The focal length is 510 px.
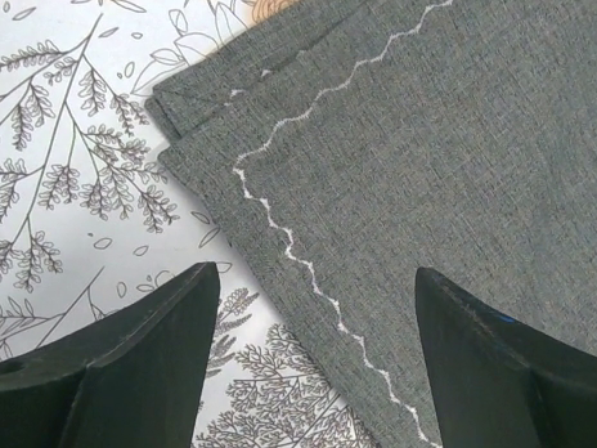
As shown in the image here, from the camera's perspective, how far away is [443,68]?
23.9 cm

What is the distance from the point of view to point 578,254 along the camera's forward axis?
25.9 centimetres

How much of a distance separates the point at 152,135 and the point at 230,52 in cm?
4.8

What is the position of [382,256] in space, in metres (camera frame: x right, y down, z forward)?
(0.040, 0.016, 0.239)

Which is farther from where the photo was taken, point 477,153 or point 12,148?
point 477,153

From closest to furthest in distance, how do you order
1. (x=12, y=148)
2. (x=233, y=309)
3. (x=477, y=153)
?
(x=12, y=148) < (x=233, y=309) < (x=477, y=153)

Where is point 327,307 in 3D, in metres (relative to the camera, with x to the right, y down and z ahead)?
(0.014, 0.038, 0.235)

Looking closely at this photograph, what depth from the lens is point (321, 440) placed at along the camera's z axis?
24.2 cm

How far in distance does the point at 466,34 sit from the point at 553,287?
138 mm

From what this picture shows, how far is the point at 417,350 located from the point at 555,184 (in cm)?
11.1

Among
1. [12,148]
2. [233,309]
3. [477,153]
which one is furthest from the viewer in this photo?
[477,153]

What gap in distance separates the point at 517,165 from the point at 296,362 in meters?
0.15

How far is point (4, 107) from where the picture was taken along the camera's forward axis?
0.20 m

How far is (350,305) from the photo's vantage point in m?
0.24

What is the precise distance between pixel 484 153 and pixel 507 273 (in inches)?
2.45

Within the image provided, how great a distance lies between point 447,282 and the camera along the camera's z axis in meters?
0.13

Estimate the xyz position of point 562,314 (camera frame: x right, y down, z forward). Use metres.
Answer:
(0.141, 0.048, 0.262)

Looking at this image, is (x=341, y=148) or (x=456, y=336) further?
(x=341, y=148)

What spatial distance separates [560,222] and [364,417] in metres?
0.14

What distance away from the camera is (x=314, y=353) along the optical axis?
235mm

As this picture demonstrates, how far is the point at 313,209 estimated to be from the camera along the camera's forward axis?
230mm

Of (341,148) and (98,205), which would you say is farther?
(341,148)

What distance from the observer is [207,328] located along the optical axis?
0.464 ft
